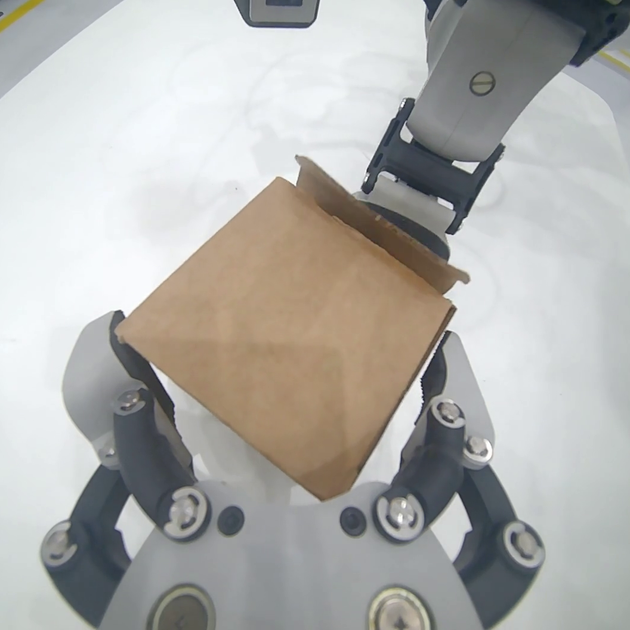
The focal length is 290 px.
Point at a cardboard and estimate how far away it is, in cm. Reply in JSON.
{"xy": [303, 320], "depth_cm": 9.2}
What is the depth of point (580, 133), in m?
0.298
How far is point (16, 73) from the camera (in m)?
0.209
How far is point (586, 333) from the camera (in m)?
0.210
